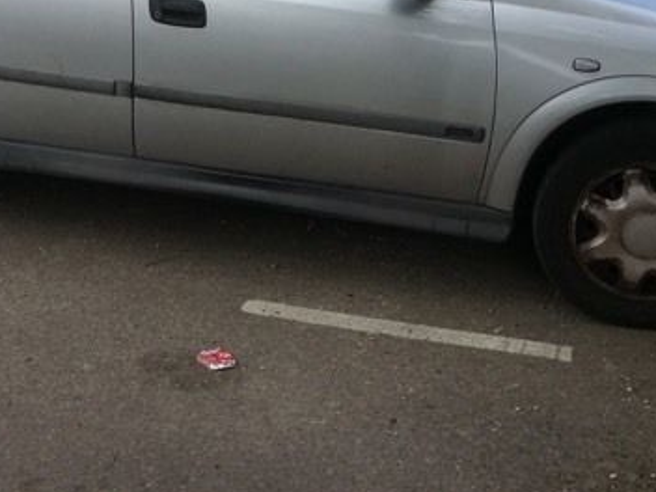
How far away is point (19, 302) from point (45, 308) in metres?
0.10

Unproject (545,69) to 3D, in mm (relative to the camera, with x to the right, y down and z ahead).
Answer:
(689, -559, 4706)

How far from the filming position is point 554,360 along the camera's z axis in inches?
186

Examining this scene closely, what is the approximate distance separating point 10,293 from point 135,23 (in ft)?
3.34

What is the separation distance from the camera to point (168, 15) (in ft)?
16.2

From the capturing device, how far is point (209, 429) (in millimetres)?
4228

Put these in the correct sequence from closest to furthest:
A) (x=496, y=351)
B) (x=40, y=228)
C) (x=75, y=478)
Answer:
(x=75, y=478) → (x=496, y=351) → (x=40, y=228)

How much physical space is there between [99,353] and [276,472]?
0.92 metres

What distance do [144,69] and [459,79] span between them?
108 cm

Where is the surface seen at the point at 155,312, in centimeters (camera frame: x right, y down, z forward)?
(-58, 22, 499)

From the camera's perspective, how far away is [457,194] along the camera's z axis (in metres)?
4.92

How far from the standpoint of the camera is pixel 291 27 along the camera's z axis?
4.83 m

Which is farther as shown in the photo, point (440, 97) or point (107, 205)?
point (107, 205)

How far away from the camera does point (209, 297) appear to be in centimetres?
512

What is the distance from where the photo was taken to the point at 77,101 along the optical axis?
5.13 meters

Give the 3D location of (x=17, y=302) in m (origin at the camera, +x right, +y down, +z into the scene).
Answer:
(-1.05, 0.19, 5.04)

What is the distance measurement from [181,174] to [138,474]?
1471 mm

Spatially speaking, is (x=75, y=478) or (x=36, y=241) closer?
(x=75, y=478)

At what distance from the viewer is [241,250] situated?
5.54 metres

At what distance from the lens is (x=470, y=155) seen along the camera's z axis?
483 centimetres

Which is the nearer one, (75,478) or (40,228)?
(75,478)

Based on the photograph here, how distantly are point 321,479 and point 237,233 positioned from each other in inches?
73.8

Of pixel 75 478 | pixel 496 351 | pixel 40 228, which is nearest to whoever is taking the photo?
pixel 75 478
